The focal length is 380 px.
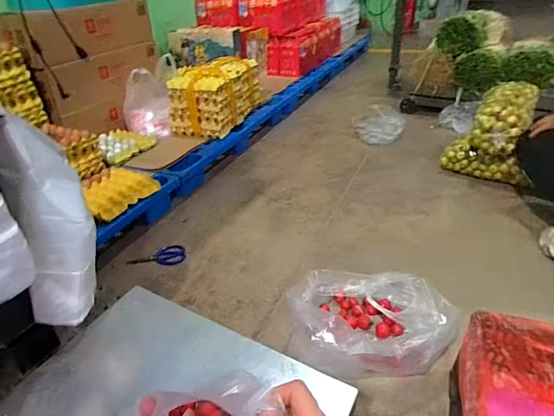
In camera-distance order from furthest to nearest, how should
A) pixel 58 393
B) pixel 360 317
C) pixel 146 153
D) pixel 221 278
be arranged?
pixel 146 153
pixel 221 278
pixel 360 317
pixel 58 393

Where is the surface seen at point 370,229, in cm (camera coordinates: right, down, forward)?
(33.3, 7.8, 141.8)

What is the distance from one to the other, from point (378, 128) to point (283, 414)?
1.975m

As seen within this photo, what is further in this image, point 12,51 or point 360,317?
point 12,51

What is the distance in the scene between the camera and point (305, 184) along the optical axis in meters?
1.765

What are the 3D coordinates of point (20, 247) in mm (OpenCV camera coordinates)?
(-495, 77, 696)

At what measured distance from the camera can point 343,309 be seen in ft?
3.664

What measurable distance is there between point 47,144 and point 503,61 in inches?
89.52

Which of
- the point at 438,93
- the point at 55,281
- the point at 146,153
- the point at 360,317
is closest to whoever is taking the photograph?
the point at 55,281

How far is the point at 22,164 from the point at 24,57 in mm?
1207

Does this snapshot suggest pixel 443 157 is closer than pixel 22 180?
No

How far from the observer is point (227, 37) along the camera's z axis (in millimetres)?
2629

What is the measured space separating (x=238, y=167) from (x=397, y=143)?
33.17 inches

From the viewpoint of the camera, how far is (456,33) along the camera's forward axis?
229.4 centimetres

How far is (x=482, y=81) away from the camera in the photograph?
2283mm

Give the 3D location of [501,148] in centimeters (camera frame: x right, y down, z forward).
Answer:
(89.1, -23.8, 162.1)

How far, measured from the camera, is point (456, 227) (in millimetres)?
1448

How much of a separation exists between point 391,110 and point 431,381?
59.82 inches

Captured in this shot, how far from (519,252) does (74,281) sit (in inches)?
53.84

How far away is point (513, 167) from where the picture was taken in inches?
66.50

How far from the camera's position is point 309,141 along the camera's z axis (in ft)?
7.436

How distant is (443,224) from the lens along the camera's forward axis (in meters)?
1.465

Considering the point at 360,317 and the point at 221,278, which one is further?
the point at 221,278
